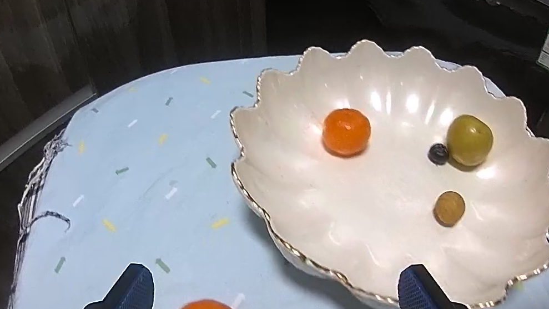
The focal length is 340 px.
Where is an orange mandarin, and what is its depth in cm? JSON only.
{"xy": [346, 131], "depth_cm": 29.6}
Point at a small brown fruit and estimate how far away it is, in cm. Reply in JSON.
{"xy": [449, 208], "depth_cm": 25.1}
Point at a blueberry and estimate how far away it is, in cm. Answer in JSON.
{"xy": [437, 153], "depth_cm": 29.9}
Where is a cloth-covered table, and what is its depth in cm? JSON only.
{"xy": [147, 175], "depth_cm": 31.1}
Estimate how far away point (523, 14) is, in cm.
34.8
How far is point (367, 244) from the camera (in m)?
0.255
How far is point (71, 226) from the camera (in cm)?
27.1
